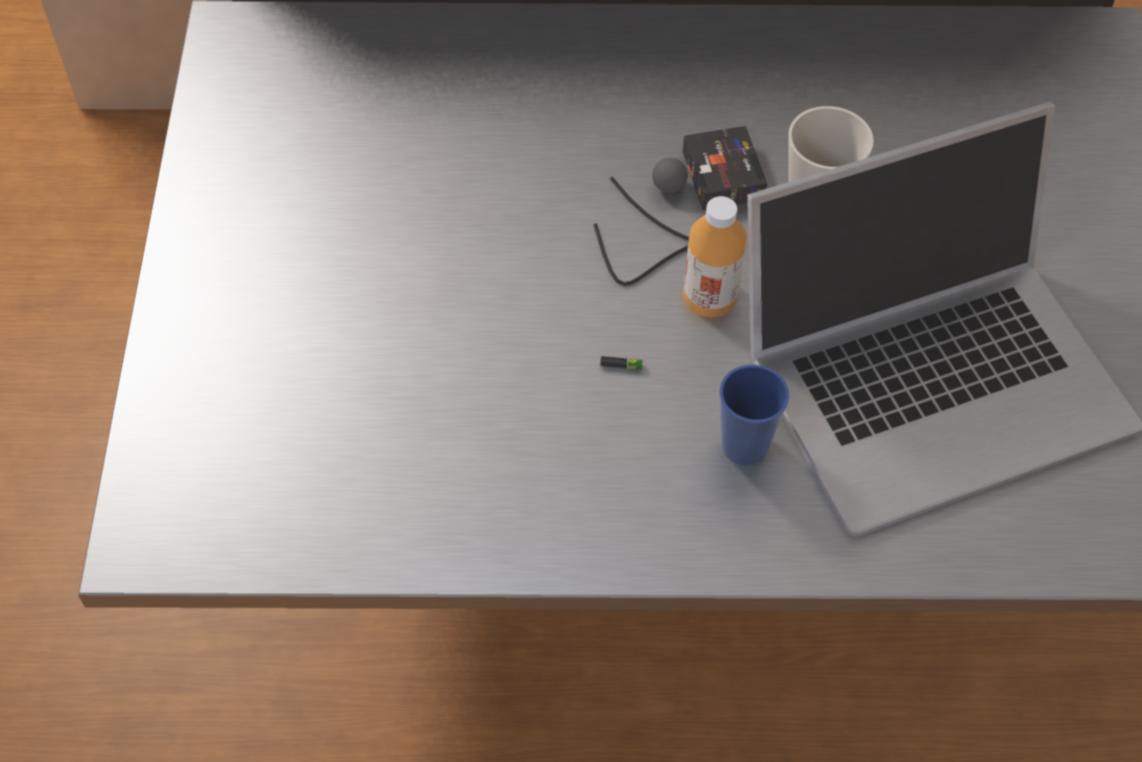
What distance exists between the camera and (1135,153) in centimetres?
183.8

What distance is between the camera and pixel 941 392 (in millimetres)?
1636

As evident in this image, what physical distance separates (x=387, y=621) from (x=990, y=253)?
104.1cm

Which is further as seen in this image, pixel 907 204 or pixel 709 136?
pixel 709 136

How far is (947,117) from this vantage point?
1867mm

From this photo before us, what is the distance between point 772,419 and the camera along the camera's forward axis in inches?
59.80

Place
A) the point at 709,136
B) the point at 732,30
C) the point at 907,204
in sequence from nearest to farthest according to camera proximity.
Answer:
the point at 907,204, the point at 709,136, the point at 732,30

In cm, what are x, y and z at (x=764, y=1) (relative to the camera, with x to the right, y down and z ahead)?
(25.3, -49.7, 209.4)

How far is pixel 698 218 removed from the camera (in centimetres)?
178.0

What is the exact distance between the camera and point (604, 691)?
2.23 m

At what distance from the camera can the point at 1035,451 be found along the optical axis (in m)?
1.60

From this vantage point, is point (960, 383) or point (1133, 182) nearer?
point (960, 383)

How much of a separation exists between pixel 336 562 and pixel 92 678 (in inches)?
33.98

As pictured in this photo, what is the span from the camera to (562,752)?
218.1 cm

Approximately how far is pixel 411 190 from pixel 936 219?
0.58 m

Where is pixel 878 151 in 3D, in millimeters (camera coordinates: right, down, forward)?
(353, -264, 1837)

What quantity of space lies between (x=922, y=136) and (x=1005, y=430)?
1.349 feet
